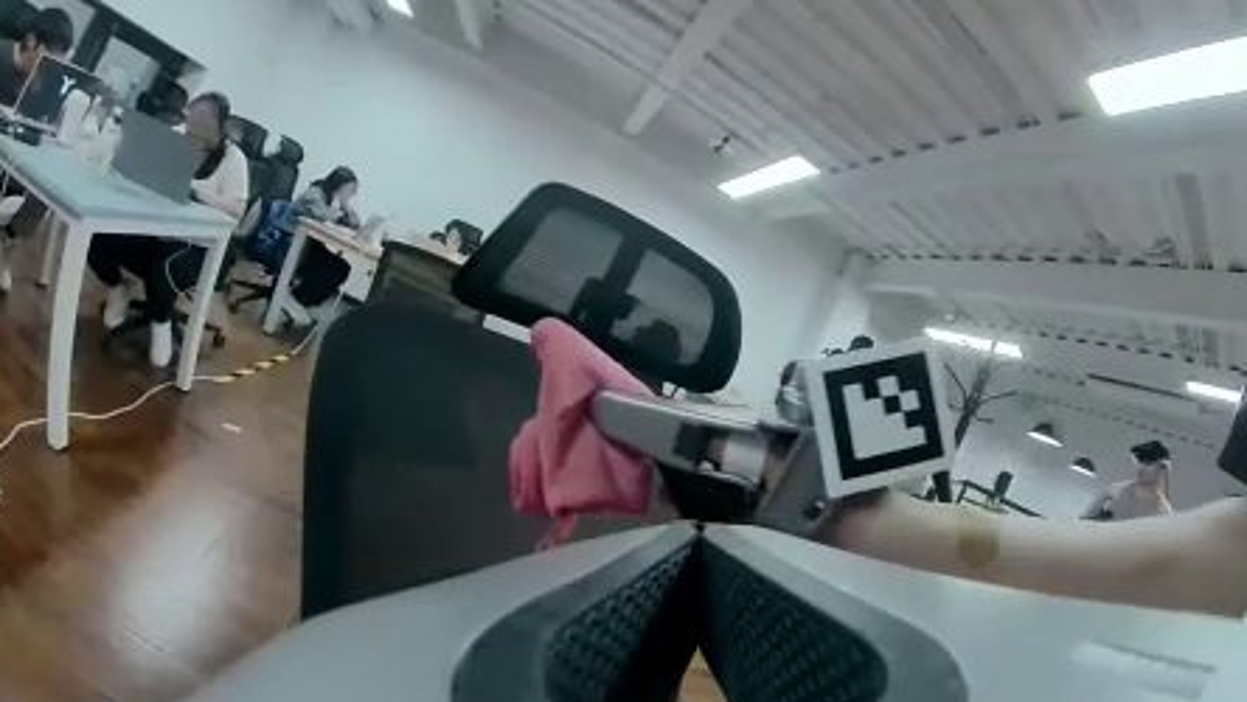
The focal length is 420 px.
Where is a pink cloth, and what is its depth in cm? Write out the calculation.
Position in the image: (565, 436)
Opposite edges: (581, 332), (581, 518)
Span in pixels = 518 - 332 = 186 px
Actual span ~ 10.9 cm
Depth = focal length * actual span / span in pixels = 420 * 10.9 / 186 = 24.6 cm
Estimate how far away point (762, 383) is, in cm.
445.6
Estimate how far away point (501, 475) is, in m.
0.37
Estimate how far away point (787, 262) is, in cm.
440.2
